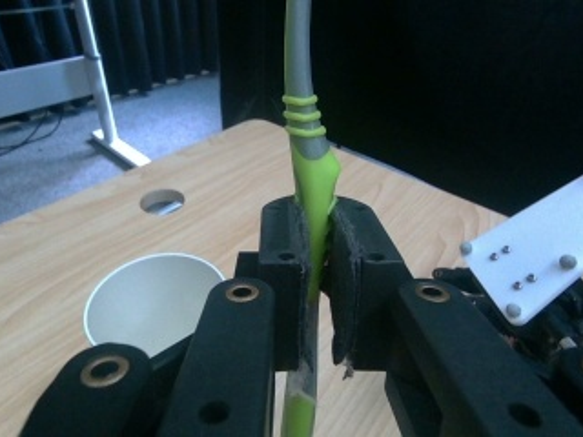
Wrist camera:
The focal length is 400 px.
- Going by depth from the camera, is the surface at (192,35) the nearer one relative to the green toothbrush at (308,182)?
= No
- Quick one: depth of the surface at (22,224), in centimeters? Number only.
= 39.5
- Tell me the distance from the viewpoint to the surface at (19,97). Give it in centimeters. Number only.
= 140.2
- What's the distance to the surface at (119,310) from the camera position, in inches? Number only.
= 9.1
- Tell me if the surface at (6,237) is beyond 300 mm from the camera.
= Yes
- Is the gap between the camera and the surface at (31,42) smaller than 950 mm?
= No
